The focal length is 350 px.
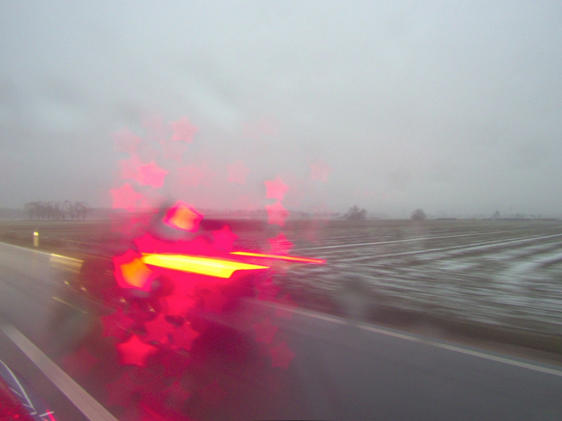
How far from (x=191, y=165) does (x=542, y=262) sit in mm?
23453

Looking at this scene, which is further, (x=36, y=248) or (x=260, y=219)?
(x=36, y=248)

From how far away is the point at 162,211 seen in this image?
3.36 m

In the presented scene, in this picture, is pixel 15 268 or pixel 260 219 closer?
pixel 260 219

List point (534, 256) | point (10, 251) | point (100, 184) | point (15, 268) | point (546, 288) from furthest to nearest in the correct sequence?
point (534, 256) → point (10, 251) → point (546, 288) → point (15, 268) → point (100, 184)

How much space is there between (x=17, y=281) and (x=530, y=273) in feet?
63.0

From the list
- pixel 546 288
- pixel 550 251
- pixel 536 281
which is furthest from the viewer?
pixel 550 251

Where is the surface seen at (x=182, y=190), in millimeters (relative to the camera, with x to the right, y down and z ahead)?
(-855, -173, 3079)

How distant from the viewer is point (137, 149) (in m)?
3.45

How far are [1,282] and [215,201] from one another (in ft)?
25.2

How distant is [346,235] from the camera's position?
5316 centimetres

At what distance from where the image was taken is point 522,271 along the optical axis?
16.2 m

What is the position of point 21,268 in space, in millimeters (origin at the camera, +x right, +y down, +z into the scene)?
(-7786, 1691, 10872)

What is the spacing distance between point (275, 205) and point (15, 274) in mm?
9220

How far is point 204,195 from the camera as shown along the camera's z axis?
3033mm

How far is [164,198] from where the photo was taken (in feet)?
11.2

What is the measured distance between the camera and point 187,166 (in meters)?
3.04

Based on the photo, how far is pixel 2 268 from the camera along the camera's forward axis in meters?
10.9

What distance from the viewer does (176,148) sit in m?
3.21

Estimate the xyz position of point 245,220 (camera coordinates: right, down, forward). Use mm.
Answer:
(-339, 88, 3389)

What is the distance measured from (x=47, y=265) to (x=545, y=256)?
91.5ft

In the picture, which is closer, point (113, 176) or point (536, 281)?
point (113, 176)

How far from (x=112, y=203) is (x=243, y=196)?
1.11 metres
